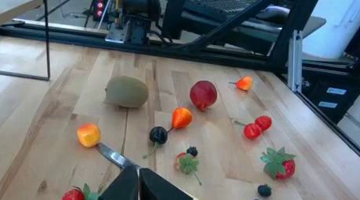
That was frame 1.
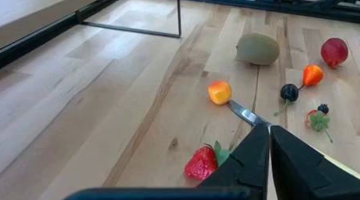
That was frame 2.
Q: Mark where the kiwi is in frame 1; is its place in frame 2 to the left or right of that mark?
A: Right
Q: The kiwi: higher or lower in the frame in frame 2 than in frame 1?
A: Higher
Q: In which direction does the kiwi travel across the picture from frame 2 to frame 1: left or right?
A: Left
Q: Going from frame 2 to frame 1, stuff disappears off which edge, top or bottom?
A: Bottom
